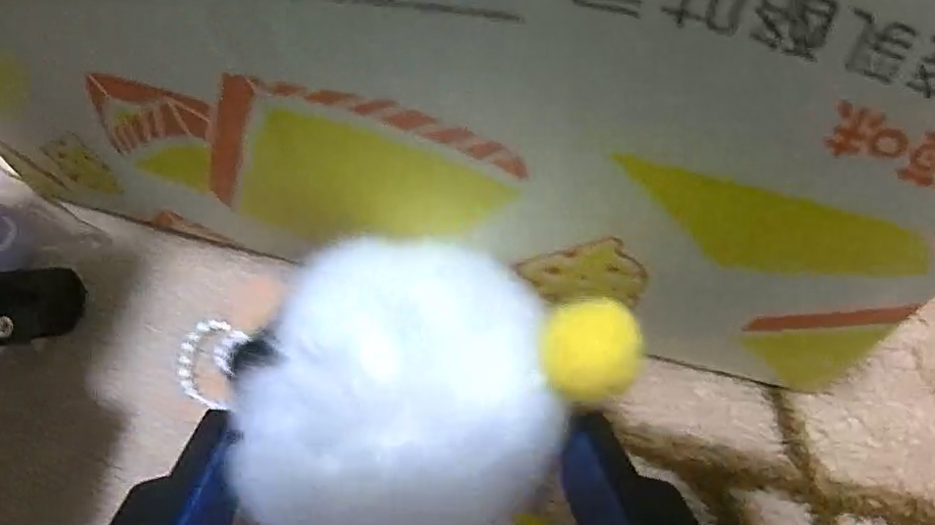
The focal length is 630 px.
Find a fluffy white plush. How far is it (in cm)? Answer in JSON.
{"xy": [404, 423], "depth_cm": 8.6}
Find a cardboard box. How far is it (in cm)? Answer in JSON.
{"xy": [750, 114], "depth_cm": 5.7}
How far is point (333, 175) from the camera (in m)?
0.097
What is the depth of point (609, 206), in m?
0.081
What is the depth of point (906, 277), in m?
0.067
